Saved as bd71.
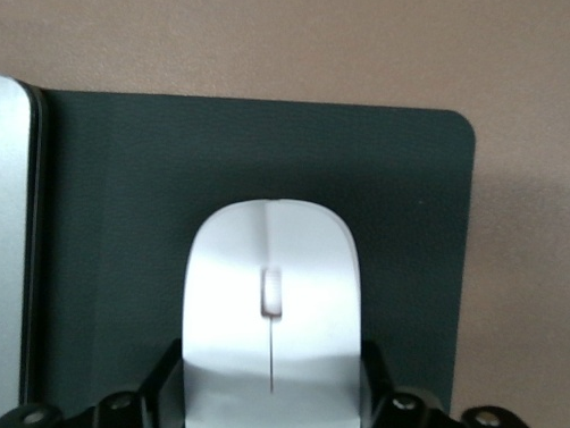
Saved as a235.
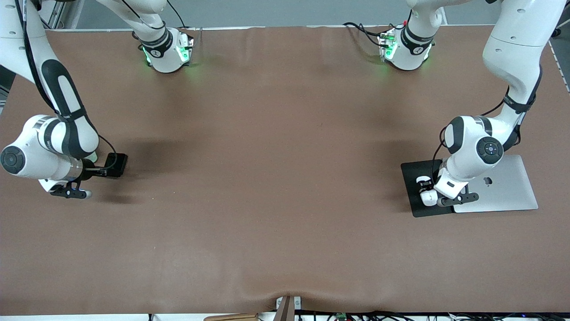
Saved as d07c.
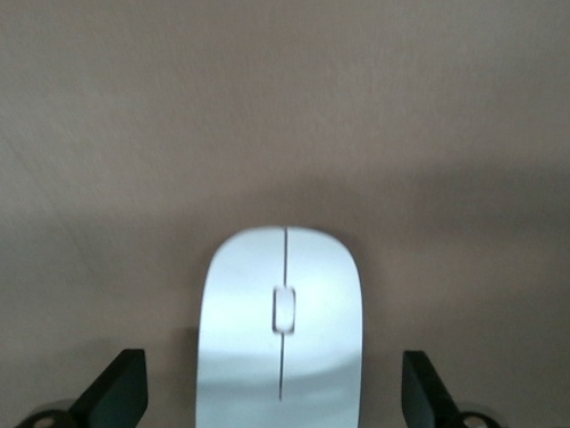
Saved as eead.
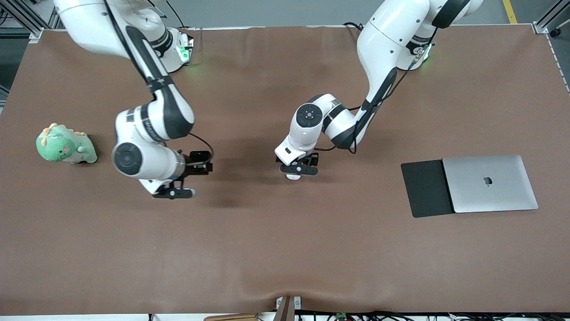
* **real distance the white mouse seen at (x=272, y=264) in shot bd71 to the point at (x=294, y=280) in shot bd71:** 9 mm
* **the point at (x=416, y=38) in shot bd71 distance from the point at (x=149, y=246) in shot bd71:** 119 mm
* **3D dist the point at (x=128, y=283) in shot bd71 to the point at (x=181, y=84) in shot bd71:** 72 mm
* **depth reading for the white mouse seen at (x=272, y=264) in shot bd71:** 146 mm
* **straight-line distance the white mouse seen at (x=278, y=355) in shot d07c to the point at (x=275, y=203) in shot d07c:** 55 mm
